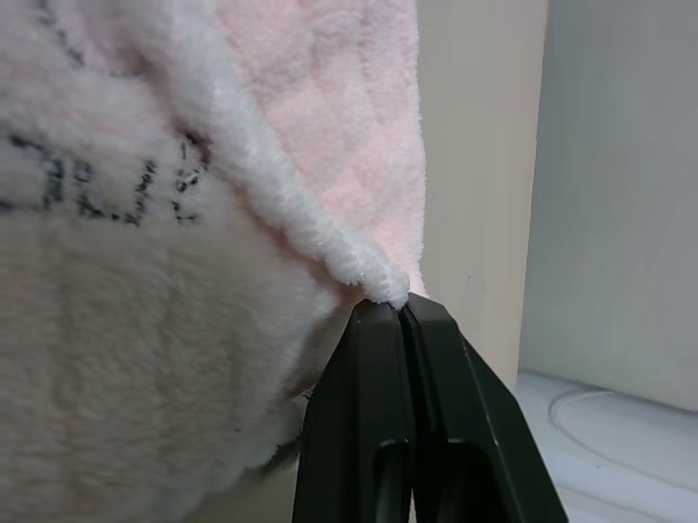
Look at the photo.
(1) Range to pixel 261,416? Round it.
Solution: 0.08 m
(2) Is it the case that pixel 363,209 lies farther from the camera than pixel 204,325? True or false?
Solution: true
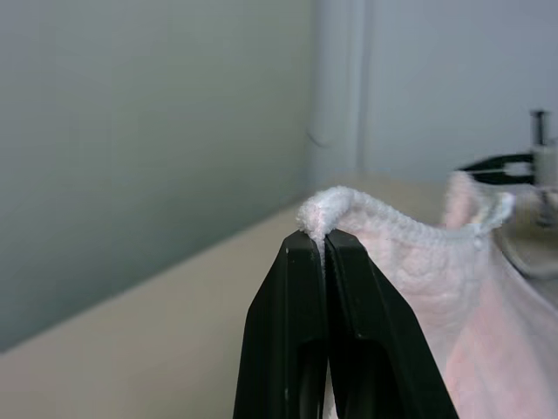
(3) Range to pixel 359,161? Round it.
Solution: 0.97 m
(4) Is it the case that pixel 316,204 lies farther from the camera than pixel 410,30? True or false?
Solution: false
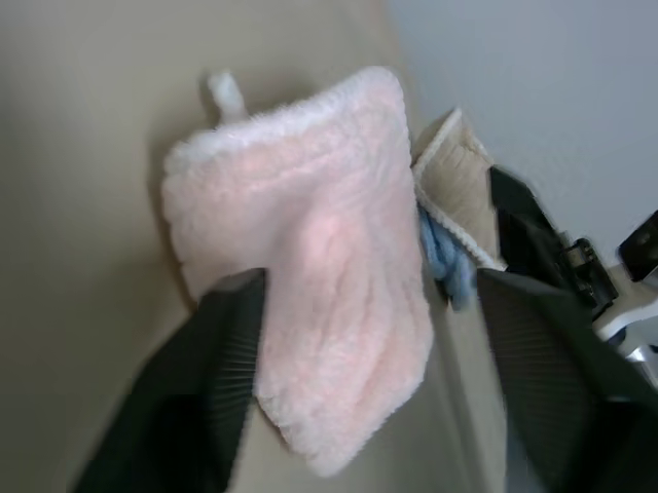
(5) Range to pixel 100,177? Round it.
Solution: 0.11 m
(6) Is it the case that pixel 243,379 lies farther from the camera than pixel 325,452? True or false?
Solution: false
